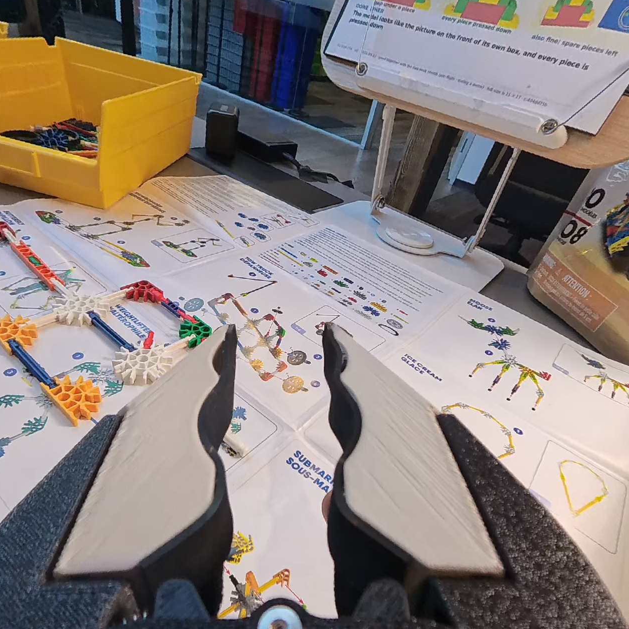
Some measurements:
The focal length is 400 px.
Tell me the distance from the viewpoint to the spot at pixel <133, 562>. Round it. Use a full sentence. Looking through the camera, the spot at pixel <133, 562> is about 6 cm away.
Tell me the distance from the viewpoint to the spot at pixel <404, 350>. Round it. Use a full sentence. Looking through the camera, the spot at pixel <404, 350> is about 34 cm away.
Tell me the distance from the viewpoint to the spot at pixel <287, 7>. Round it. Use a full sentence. Looking through the camera, the spot at pixel <287, 7> is about 448 cm away.
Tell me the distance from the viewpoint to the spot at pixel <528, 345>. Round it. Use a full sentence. Looking through the camera, the spot at pixel <528, 345> is about 39 cm away.
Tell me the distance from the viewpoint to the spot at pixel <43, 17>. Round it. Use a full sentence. Looking through the camera, the spot at pixel <43, 17> is about 348 cm away.
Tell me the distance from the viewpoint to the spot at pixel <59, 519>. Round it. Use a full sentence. Looking through the camera, the spot at pixel <59, 519> is about 6 cm away.
